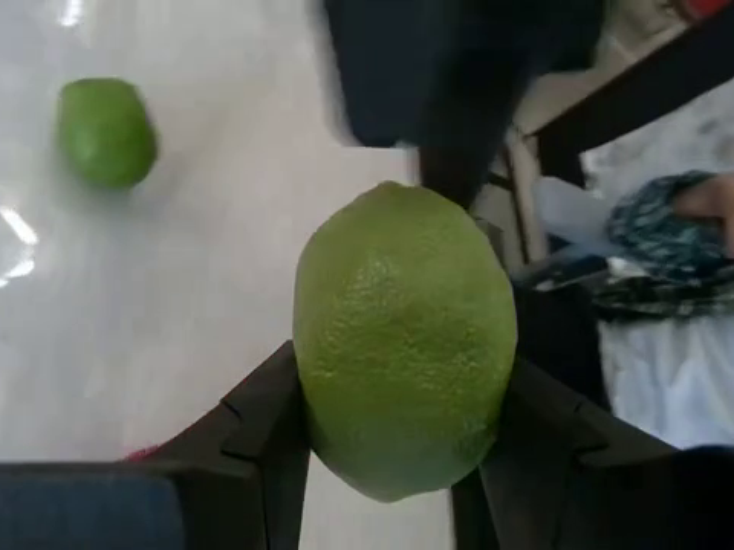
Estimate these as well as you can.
The estimated depth of the spot at pixel (483,361) from the camera is 77 mm.
Relative to the camera, the lime at (405,339) sits at a depth of 77 mm.
Comparing how far the spot at pixel (9,323) and the spot at pixel (407,349) are from the camera, the farther is the spot at pixel (9,323).
The depth at the spot at pixel (355,521) is 274 mm.
From the look of it, the spot at pixel (632,445) is 63 mm from the camera.
The nearer to the camera, of the spot at pixel (220,269) and the spot at pixel (415,428), is the spot at pixel (415,428).
The lime at (405,339) lies at a distance from the spot at pixel (632,445) of about 33 mm.
